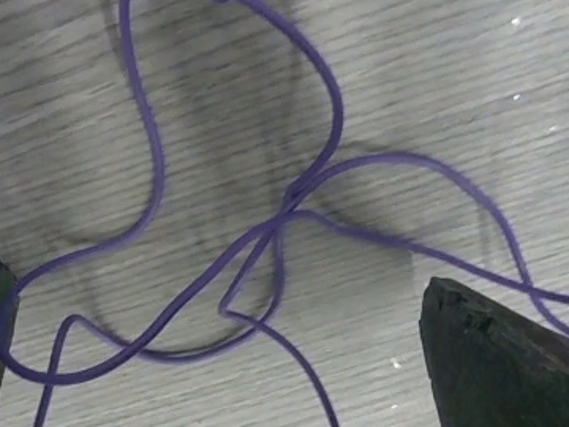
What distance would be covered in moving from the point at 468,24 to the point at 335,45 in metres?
0.026

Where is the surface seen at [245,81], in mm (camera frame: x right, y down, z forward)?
(-8, -26, 134)

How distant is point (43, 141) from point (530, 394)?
98mm

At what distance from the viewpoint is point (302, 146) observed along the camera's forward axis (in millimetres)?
142

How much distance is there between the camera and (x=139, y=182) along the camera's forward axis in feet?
0.462

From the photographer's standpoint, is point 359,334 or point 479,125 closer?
point 479,125

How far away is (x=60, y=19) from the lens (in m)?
0.123

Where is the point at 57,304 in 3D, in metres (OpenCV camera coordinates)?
(-0.052, 0.021, 0.152)

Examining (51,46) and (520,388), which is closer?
(520,388)

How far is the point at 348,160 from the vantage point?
0.145 meters

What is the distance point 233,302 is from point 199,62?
0.057 meters

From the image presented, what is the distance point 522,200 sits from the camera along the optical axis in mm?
156

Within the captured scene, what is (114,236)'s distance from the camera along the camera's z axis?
14.6 cm

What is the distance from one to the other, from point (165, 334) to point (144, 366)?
11mm

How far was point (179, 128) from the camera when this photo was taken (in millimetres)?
137

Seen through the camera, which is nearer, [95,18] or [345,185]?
[95,18]

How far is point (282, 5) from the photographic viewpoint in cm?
12.8
